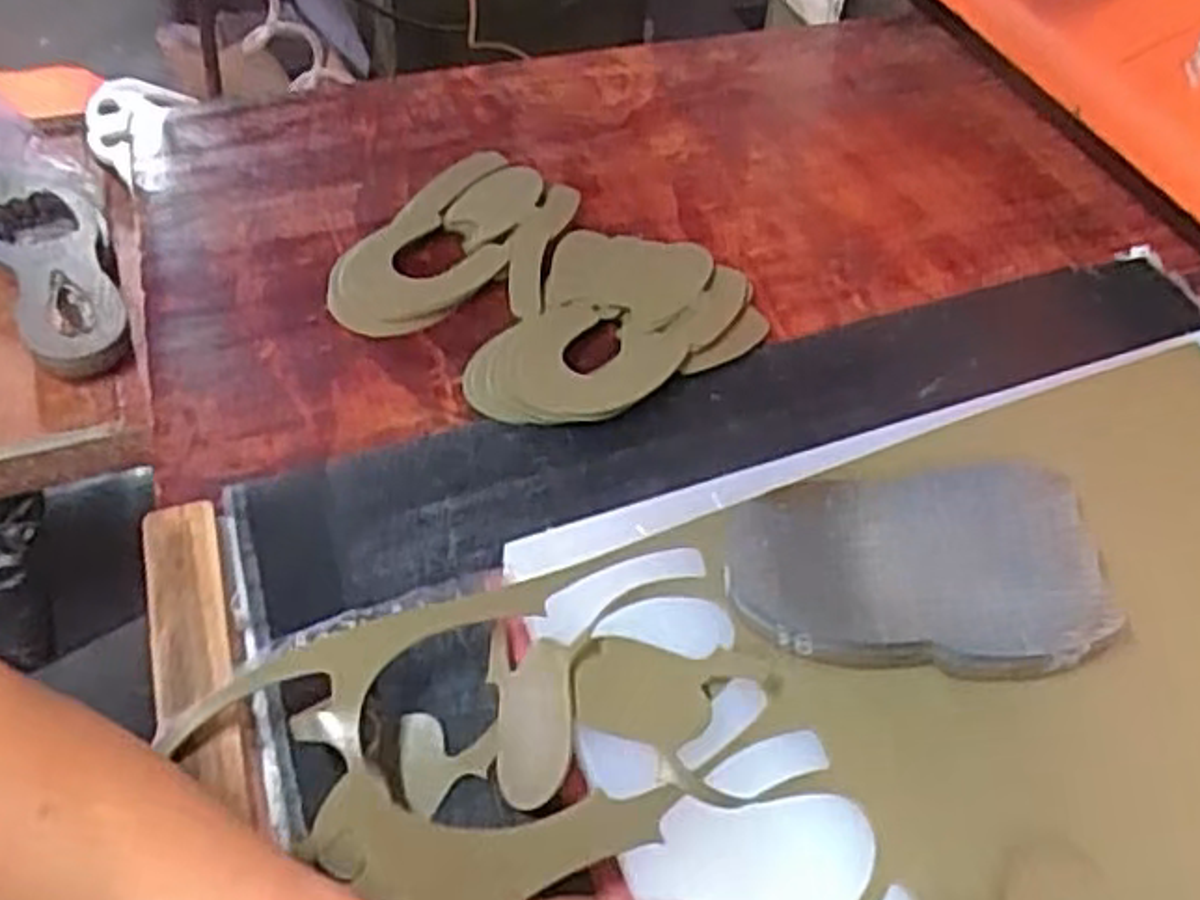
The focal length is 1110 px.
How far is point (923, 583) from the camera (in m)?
0.501
